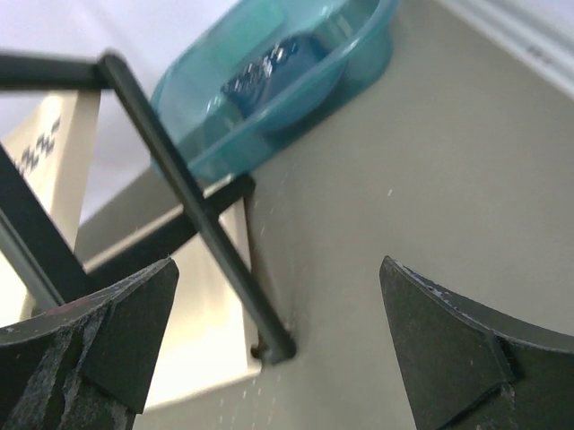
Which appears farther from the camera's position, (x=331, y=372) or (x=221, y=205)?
(x=221, y=205)

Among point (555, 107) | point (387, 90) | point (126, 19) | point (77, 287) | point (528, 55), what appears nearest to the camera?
point (77, 287)

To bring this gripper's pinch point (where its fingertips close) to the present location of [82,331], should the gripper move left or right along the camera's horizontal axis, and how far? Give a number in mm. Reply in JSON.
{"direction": "left", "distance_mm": 43}

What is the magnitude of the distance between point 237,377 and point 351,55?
0.341 metres

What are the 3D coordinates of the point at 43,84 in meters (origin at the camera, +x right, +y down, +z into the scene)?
(-0.169, -0.092, 0.240)

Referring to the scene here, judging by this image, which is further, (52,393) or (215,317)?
(215,317)

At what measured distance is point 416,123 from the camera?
373 mm

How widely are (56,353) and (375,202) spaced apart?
32.5cm

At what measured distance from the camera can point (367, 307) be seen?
32.4 centimetres

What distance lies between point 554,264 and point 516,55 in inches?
8.43

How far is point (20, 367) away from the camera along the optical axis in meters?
0.060

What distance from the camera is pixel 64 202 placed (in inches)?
9.13

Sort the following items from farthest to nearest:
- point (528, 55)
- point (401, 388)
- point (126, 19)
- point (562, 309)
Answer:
point (126, 19) → point (528, 55) → point (401, 388) → point (562, 309)

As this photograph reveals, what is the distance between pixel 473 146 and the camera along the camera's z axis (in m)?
0.329

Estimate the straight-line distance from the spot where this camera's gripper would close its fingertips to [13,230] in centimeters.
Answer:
13.0

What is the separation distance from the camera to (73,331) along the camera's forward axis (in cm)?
7.6

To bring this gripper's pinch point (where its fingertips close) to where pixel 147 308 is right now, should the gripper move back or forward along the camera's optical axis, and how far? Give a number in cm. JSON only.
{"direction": "back", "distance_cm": 3.3}

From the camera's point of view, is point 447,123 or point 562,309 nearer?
point 562,309

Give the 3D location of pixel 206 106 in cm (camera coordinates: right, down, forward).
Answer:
(-13.2, -18.5, 57.9)

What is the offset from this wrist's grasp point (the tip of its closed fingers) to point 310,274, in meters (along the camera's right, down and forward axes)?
(0.029, 0.039, 0.221)

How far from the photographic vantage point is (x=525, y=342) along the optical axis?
0.066 meters

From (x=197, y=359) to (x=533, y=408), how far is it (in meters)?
0.356

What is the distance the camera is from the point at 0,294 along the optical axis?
0.691 ft

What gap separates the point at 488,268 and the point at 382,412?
0.145 meters

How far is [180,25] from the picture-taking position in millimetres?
517

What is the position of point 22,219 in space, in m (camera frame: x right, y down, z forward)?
(-0.131, 0.001, 0.172)

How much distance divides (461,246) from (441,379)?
235mm
